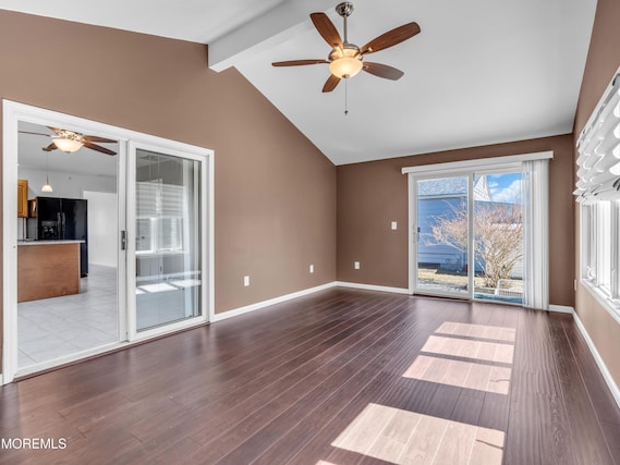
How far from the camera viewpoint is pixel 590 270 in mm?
3277

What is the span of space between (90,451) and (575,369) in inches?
129

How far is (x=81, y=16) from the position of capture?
8.49ft

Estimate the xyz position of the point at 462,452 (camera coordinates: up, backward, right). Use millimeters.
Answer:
(-1078, -1599, 747)

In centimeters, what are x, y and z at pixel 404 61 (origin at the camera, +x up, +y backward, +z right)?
(181, -344, 100)

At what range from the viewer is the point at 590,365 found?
8.58 feet

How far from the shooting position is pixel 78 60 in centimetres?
265

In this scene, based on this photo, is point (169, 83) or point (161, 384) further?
point (169, 83)

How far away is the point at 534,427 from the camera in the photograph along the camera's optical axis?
180 centimetres

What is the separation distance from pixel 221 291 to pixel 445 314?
2826 millimetres

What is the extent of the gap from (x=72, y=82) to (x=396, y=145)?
4190 mm

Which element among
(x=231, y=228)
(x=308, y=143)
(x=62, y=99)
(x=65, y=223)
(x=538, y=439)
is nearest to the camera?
(x=538, y=439)

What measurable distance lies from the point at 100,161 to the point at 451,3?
745 centimetres

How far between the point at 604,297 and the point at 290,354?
98.0 inches

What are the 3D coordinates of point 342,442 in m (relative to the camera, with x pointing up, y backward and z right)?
(-1.08, -1.67, 0.17)

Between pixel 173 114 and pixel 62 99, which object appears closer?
pixel 62 99

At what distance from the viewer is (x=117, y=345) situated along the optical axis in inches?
116

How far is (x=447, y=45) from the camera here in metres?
3.15

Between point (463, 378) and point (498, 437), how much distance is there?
70 cm

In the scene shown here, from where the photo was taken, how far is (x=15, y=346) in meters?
2.34

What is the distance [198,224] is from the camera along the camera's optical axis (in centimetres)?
376

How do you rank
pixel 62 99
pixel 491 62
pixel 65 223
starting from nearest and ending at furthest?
1. pixel 62 99
2. pixel 491 62
3. pixel 65 223

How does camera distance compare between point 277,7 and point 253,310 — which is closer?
point 277,7
